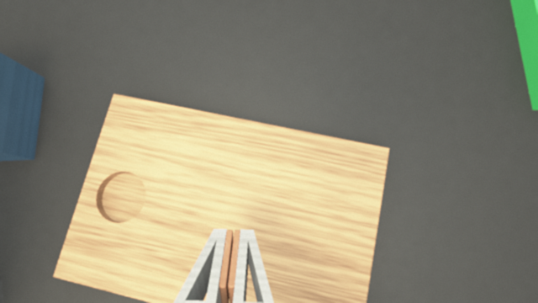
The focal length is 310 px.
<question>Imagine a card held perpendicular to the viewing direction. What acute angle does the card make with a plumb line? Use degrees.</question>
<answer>78°</answer>
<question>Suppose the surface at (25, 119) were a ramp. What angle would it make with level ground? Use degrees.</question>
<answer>90°</answer>
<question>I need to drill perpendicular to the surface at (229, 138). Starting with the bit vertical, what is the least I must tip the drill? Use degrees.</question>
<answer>0°</answer>
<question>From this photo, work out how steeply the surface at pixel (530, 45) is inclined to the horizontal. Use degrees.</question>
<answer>90°</answer>
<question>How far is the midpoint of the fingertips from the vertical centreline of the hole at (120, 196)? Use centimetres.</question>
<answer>6cm</answer>
